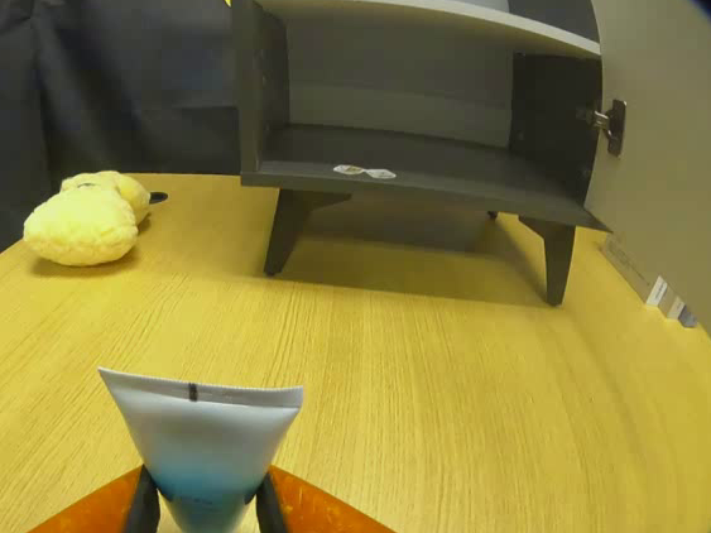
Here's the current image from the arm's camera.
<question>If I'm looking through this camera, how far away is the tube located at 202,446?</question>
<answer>93 mm</answer>
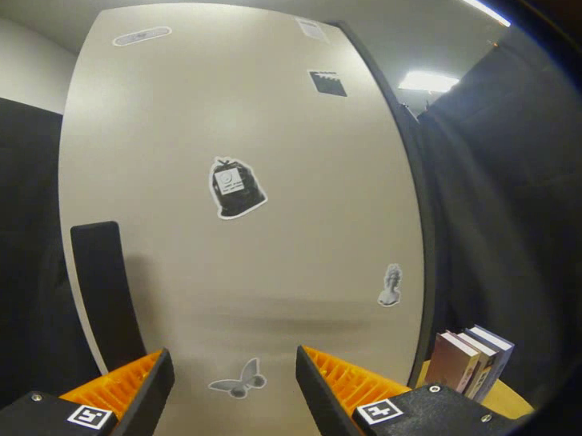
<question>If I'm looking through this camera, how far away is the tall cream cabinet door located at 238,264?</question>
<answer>194 mm</answer>
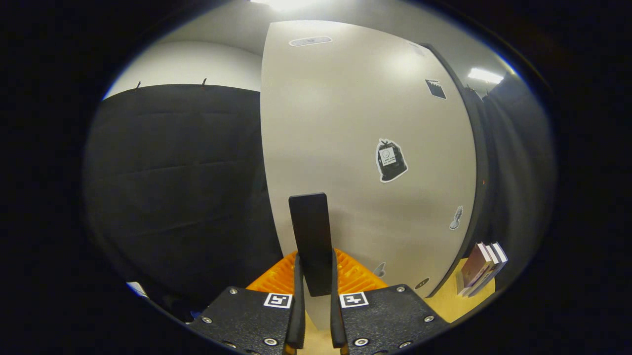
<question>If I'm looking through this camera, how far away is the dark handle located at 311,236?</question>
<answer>127 mm</answer>
